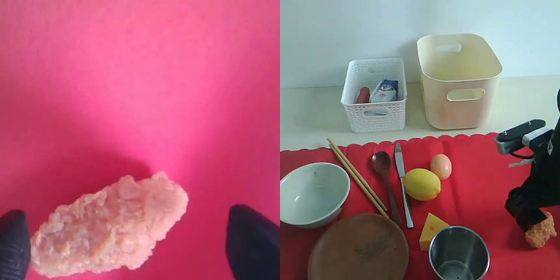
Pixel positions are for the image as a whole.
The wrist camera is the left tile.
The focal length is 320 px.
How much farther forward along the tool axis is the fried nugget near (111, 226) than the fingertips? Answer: About 1.4 cm, forward only.
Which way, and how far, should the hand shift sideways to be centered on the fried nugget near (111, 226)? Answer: 0.7 cm to the left, roughly.
